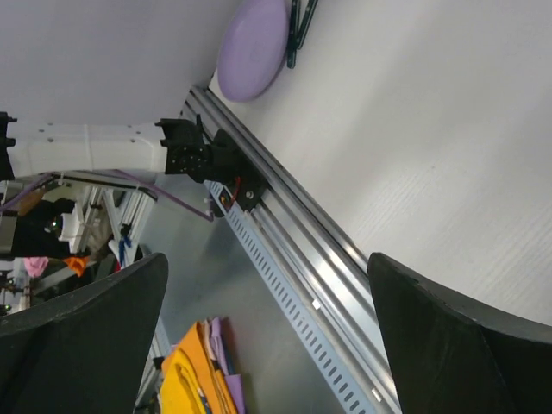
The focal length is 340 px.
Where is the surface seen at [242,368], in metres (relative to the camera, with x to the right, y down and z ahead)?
(-0.054, 0.258, 0.547)

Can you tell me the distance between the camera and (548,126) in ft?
0.917

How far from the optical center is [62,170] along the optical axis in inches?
17.81

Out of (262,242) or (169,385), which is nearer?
(262,242)

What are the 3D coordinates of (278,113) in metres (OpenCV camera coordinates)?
(0.004, -0.158, 0.553)

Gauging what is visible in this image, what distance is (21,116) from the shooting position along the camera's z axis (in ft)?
2.247

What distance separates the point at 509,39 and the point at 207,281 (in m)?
0.579

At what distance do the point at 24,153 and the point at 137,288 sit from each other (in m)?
0.413

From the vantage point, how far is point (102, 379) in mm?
91

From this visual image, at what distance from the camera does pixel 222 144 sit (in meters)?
0.654

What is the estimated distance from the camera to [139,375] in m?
0.117

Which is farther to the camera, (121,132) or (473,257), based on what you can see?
(121,132)

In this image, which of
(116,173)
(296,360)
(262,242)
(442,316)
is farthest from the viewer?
(116,173)

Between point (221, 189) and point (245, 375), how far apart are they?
334 millimetres

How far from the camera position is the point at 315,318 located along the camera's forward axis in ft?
1.470

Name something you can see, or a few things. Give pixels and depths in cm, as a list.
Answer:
- plate (252,47): 62.5 cm

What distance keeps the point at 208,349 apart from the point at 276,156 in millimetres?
350

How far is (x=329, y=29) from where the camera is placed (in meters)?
0.483
